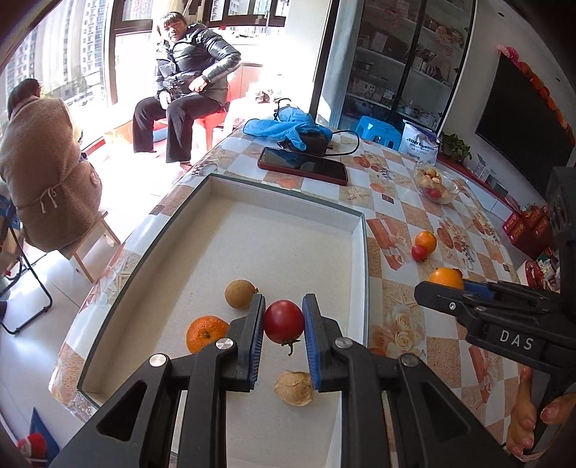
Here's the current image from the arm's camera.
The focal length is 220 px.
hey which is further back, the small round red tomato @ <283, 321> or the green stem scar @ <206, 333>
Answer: the green stem scar
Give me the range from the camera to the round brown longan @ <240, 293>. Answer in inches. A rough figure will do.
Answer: 7 inches
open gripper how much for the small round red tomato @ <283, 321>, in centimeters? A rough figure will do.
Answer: 2 centimeters
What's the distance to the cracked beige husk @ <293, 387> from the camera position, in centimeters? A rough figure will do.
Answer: 13 centimeters
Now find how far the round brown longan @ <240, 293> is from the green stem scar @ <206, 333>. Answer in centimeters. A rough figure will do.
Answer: 5 centimeters
